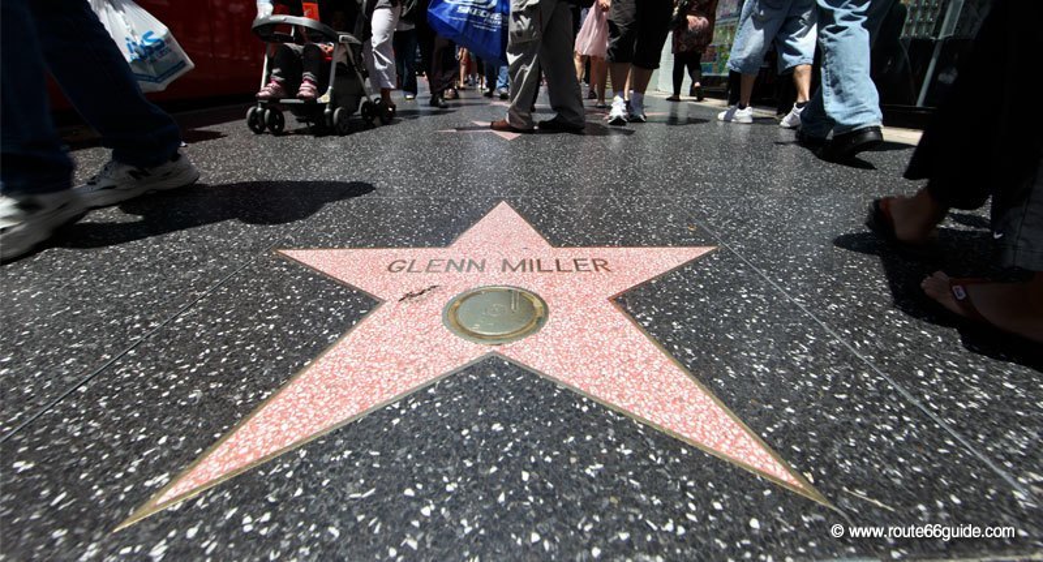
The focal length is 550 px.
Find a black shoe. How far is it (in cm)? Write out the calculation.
Position in the image: (850, 144)
Endpoints: (819, 155), (883, 133)
Apparent size = sqrt((883 - 819)**2 + (155 - 133)**2) = 68 px
True size ~ 23.3 cm
Distance = focal length * true size / apparent size = 550 * 23.3 / 68 = 188.5 cm
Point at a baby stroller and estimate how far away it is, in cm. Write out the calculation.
Position in the image: (334, 94)
Endpoints: (253, 26), (372, 125)
Apparent size = sqrt((372 - 253)**2 + (125 - 26)**2) = 155 px
True size ~ 70.3 cm
Distance = focal length * true size / apparent size = 550 * 70.3 / 155 = 249.5 cm
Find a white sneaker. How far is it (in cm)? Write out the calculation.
Position in the image: (136, 180)
Endpoints: (76, 192), (197, 170)
Apparent size = sqrt((197 - 76)**2 + (192 - 170)**2) = 123 px
True size ~ 32.4 cm
Distance = focal length * true size / apparent size = 550 * 32.4 / 123 = 144.9 cm
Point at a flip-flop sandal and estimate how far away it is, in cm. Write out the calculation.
Position in the image: (888, 234)
Endpoints: (870, 207), (928, 258)
Apparent size = sqrt((928 - 870)**2 + (258 - 207)**2) = 77 px
True size ~ 17.3 cm
Distance = focal length * true size / apparent size = 550 * 17.3 / 77 = 123.6 cm
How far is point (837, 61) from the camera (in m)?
1.896
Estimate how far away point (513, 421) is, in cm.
76.2
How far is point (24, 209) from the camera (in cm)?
117.7
